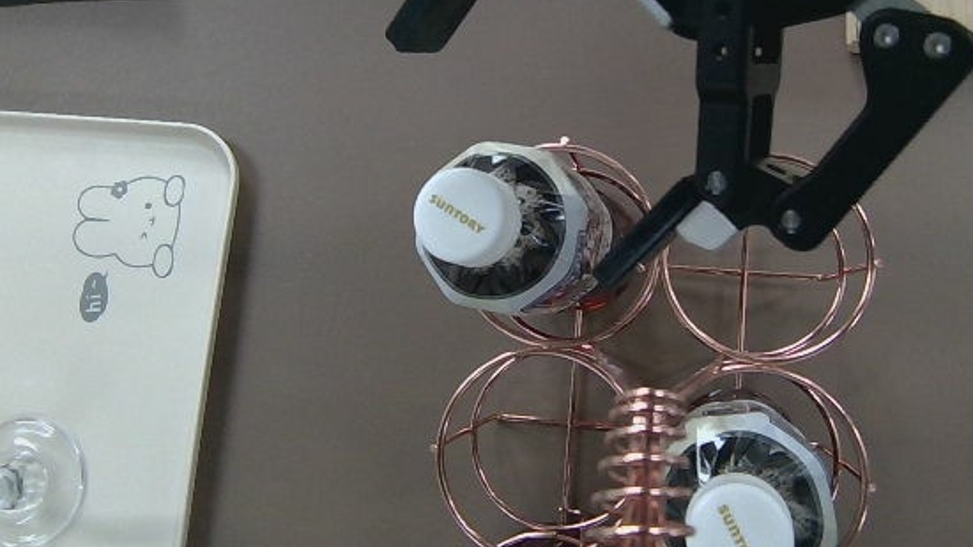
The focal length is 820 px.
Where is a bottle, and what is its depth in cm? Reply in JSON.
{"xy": [513, 227], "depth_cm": 25.1}
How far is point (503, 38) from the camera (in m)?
0.488
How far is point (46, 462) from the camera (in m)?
0.459
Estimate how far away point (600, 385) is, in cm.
45.2
